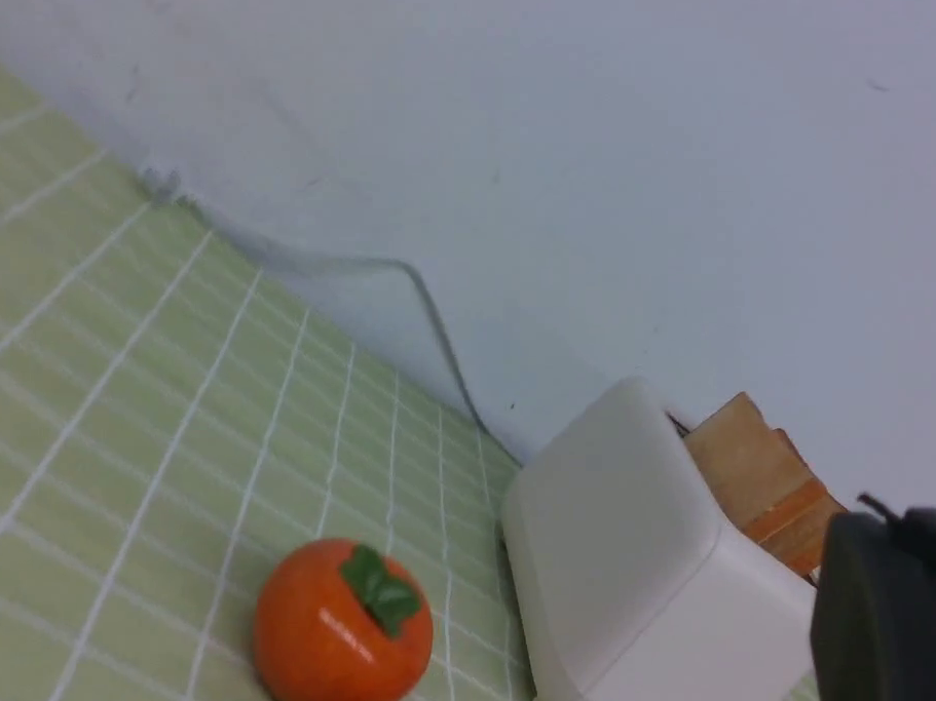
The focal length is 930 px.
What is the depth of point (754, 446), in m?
0.611
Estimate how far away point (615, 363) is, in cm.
87.3
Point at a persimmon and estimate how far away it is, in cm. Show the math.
Position in the image: (343, 620)
Endpoints: (255, 619), (431, 619)
Span in the image = 431 - 255 = 176 px
Actual span ~ 8.2 cm
Depth = focal length * actual span / span in the image = 930 * 8.2 / 176 = 43.3 cm
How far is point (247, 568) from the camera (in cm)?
46.9
